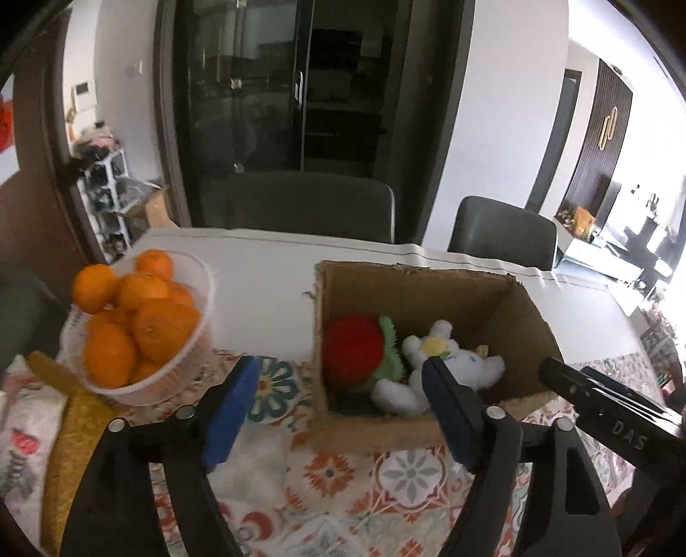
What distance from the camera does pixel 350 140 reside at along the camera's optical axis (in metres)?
1.370

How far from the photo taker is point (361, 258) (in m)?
0.516

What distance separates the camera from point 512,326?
26.8 centimetres

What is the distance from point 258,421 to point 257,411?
14mm

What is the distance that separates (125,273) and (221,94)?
126.2cm

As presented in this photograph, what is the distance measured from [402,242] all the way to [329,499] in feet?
5.531

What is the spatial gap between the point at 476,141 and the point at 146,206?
6.043 ft

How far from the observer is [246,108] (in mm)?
1089

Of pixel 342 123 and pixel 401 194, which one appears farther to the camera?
pixel 401 194

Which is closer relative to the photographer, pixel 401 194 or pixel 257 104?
pixel 257 104

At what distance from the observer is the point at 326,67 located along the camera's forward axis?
3.400 feet

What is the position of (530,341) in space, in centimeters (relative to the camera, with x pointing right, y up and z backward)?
(21.2, -5.6, -23.5)

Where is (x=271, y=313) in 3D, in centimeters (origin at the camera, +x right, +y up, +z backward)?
(-10.5, -3.5, -39.6)

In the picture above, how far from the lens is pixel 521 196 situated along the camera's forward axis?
1.226 meters

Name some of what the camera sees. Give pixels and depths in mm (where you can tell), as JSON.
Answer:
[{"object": "yellow cloth", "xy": [73, 424]}, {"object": "open cardboard box", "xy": [506, 309], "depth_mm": 281}]

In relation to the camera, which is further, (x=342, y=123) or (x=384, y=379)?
(x=342, y=123)

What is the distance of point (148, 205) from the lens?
3.868 feet

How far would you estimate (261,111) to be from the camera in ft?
3.620
